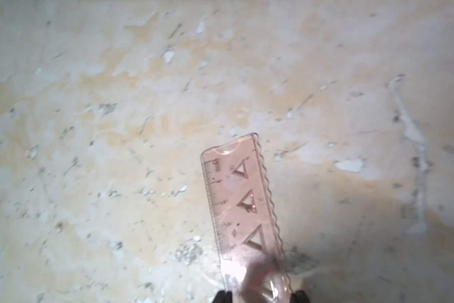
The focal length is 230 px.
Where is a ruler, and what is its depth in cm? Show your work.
Location: (245, 229)
Edge pixels: (220, 267), (283, 255)
Size in pixels = sqrt((283 - 220)^2 + (267 - 255)^2) = 64 px
True size: about 3.1 cm
Depth = focal length * true size / size in pixels = 230 * 3.1 / 64 = 11.1 cm
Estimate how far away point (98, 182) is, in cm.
14.2
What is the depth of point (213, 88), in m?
0.116
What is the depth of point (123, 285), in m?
0.133
